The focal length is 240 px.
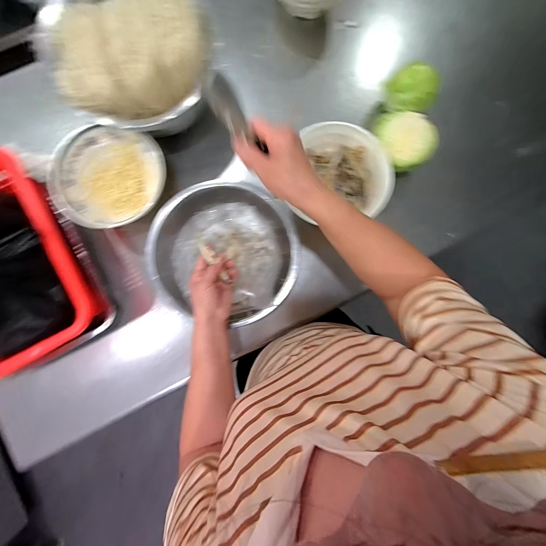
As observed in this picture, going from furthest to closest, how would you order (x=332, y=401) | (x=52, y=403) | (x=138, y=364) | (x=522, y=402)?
(x=138, y=364)
(x=52, y=403)
(x=332, y=401)
(x=522, y=402)

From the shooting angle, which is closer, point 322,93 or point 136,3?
point 136,3

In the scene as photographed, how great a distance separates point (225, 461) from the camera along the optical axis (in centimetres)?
26.5

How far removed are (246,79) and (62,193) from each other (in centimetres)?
47.6

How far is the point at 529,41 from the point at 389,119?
1135 millimetres

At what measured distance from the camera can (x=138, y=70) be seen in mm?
443

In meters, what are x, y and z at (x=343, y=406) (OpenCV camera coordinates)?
(0.069, 0.132, 0.238)

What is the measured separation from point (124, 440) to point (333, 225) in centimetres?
142.6

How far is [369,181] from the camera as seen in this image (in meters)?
0.507

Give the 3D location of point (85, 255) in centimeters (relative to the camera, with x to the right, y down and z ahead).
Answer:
(-40.5, -3.8, 52.1)

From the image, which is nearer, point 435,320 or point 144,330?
point 435,320

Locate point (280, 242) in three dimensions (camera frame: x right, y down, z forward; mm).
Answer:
(17, -65, 515)

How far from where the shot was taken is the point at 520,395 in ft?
0.597

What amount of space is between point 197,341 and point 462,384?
345 mm

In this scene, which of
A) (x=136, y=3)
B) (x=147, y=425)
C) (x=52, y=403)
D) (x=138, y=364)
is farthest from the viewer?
(x=147, y=425)

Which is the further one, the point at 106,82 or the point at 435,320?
the point at 106,82

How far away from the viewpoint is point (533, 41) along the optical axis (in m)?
1.003

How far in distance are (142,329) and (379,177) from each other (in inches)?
29.15

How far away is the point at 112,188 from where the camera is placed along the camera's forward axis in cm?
53.3

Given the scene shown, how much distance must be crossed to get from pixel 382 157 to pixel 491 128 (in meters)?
1.378

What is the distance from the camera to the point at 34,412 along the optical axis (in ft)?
1.766

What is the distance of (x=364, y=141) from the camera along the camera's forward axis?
0.516 meters

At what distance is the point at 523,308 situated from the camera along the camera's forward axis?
4.085 feet
